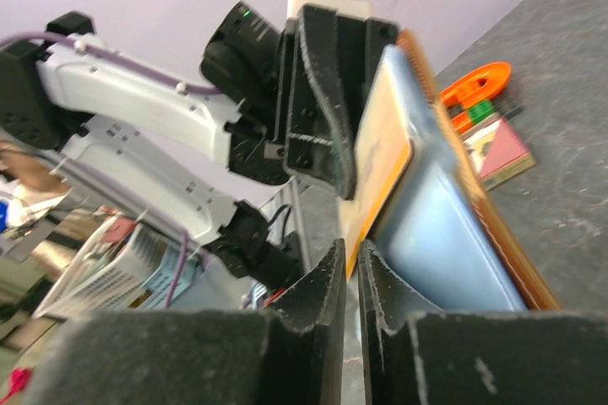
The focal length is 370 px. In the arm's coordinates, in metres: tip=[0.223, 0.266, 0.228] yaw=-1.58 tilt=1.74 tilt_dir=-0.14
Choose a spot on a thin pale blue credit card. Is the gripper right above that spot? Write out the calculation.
Thin pale blue credit card: pixel (439, 237)
Where the gripper would land: below the picture
Error right in the picture ≈ 0.038 m
Error up in the picture ≈ -0.020 m (measured parallel to the ground, though from here the point appears above the landing spot)
Picture right, in the arm's axes = (cos(yaw), sin(yaw)) = (cos(-1.58), sin(-1.58)) = (-0.009, -1.000)
Picture up, in the arm's axes = (-sin(yaw), cos(yaw)) = (1.000, -0.009)
Move = error right × picture right + error up × picture up = 0.038 × (-0.009, -1.000) + (-0.020) × (1.000, -0.009) = (-0.020, -0.038) m
Target = tip + move = (0.223, 0.266) + (-0.020, -0.038) = (0.203, 0.228) m
Distance to move = √((-0.020)² + (-0.038)²) = 0.043 m
Lined up (within 0.02 m)? 0.043 ≥ 0.02, so no
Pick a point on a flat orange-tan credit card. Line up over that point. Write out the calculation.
Flat orange-tan credit card: pixel (381, 169)
Where the gripper would land: below the picture
Error right in the picture ≈ 0.026 m
Error up in the picture ≈ 0.016 m
Picture right, in the arm's axes = (cos(yaw), sin(yaw)) = (cos(-1.58), sin(-1.58)) = (-0.009, -1.000)
Picture up, in the arm's axes = (-sin(yaw), cos(yaw)) = (1.000, -0.009)
Move = error right × picture right + error up × picture up = 0.026 × (-0.009, -1.000) + 0.016 × (1.000, -0.009) = (0.016, -0.026) m
Target = tip + move = (0.223, 0.266) + (0.016, -0.026) = (0.239, 0.240) m
Distance to move = √(0.016² + (-0.026)²) = 0.031 m
Lined up before moving (within 0.02 m)? 0.031 ≥ 0.02, so no
